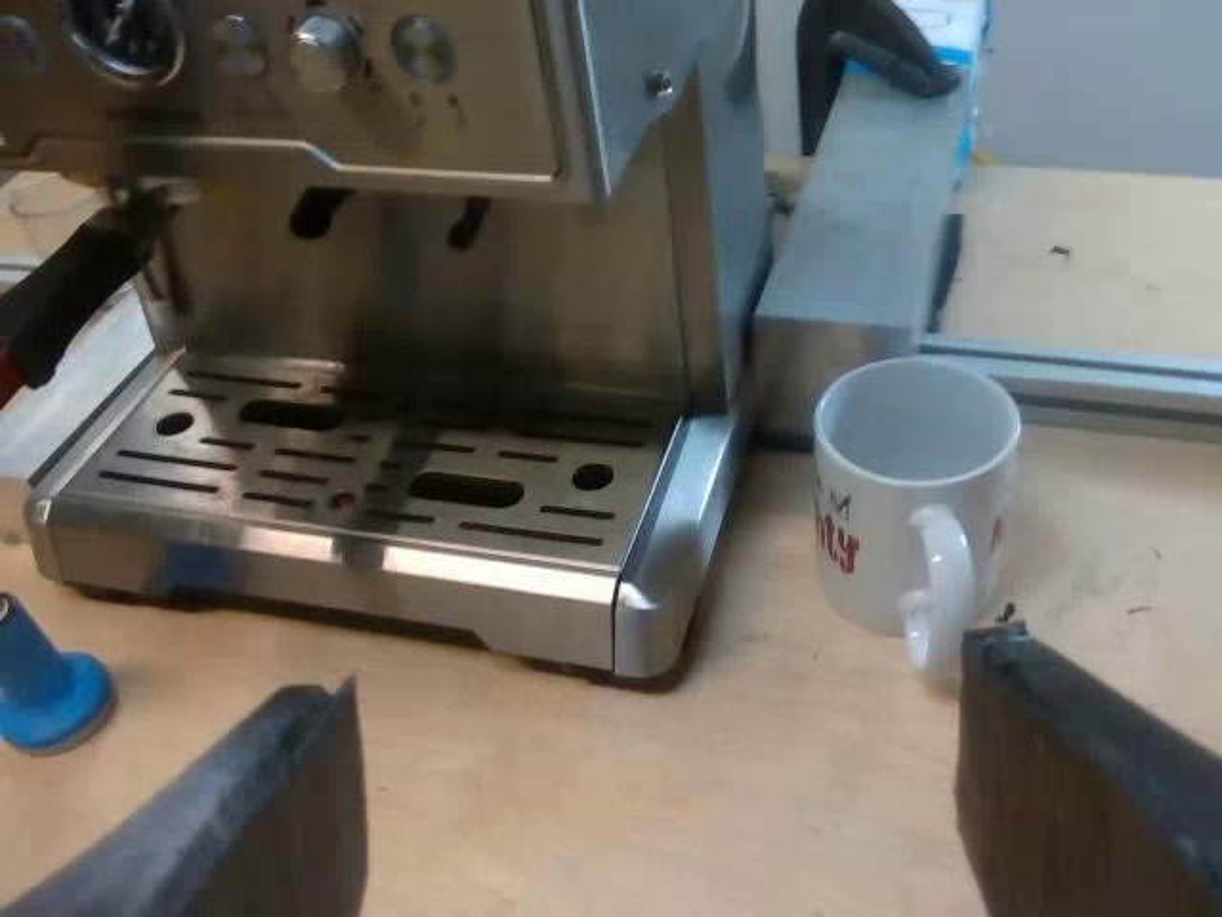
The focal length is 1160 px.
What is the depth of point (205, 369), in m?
0.620
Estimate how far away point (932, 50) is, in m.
0.724
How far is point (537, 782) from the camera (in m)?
0.476
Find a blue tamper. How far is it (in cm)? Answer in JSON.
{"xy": [42, 692], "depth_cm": 50.7}
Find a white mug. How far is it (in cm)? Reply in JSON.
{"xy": [913, 501], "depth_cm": 45.1}
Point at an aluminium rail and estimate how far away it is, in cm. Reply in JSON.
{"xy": [1089, 373], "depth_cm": 58.4}
